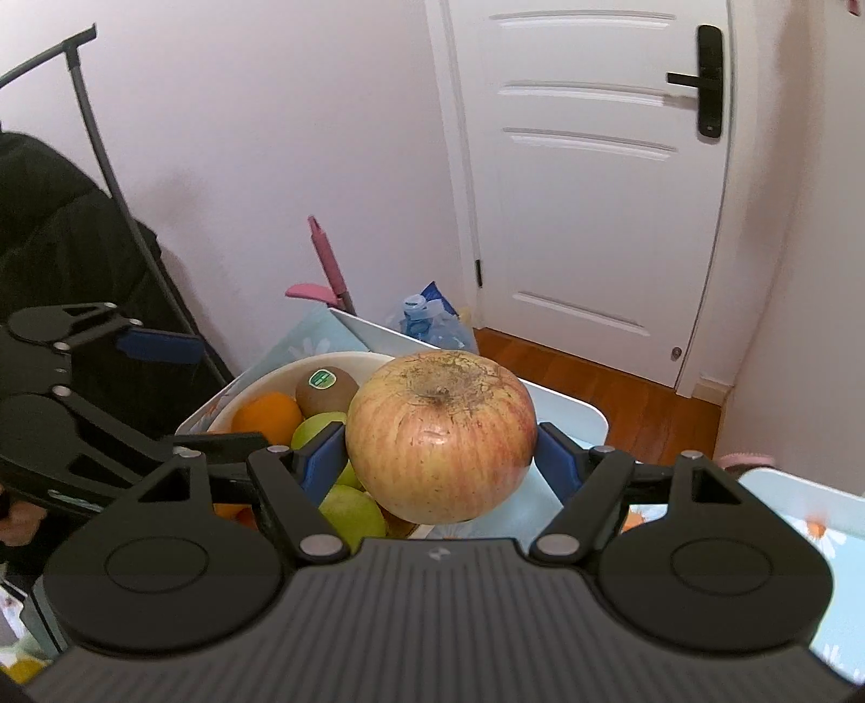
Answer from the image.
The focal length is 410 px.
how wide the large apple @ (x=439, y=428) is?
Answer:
I'd say 60mm.
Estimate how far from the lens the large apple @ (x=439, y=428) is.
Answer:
About 112mm.
